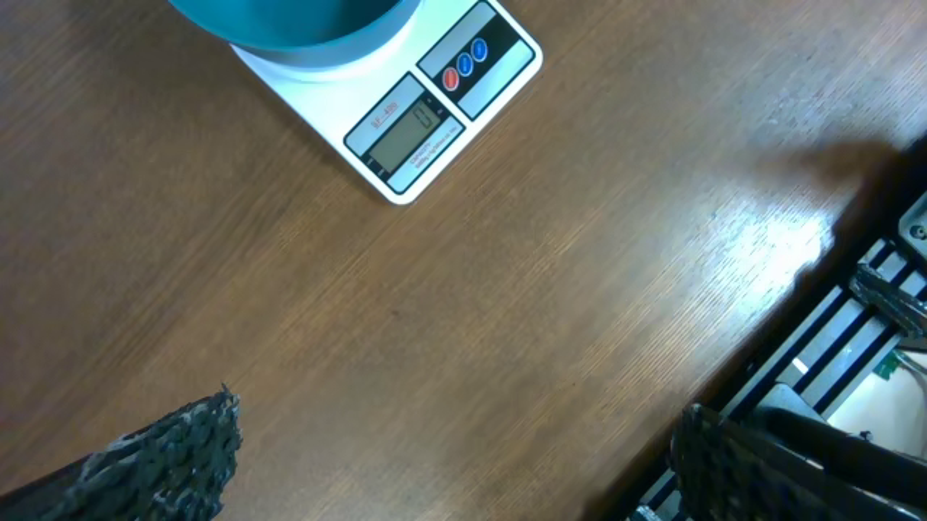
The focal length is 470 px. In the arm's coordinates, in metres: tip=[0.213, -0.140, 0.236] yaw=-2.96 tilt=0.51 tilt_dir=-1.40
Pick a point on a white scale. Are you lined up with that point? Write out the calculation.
White scale: at (400, 113)
Spot straight below the gripper: (462, 325)
Gap right in the image ≈ -0.044 m
Gap up in the image ≈ 0.147 m
Image right, in the arm's axes = (cos(yaw), sin(yaw)) = (cos(-2.96), sin(-2.96)) = (-0.984, -0.181)
Image up, in the arm's axes = (-sin(yaw), cos(yaw)) = (0.181, -0.984)
Move = gap right * image right + gap up * image up = -0.044 * (-0.984, -0.181) + 0.147 * (0.181, -0.984) = (0.070, -0.137) m
New position = tip + move = (0.213, -0.140) + (0.070, -0.137) = (0.283, -0.277) m
Distance to move = sqrt(0.070^2 + (-0.137)^2) = 0.154 m
Lined up (within 0.02 m)? 0.154 >= 0.02, so no
